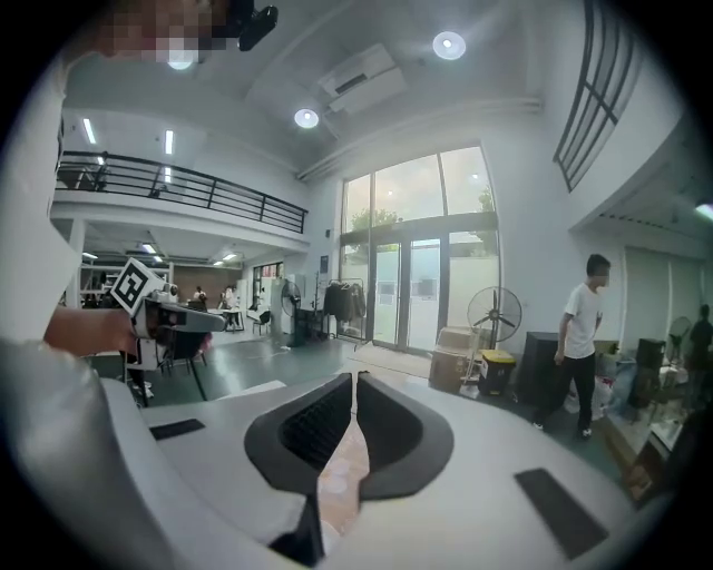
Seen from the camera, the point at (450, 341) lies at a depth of 2.4 m.
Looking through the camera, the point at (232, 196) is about 2.7 m away.
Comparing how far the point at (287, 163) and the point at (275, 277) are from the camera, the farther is the point at (275, 277).
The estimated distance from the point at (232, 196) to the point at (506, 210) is 5.1 m.
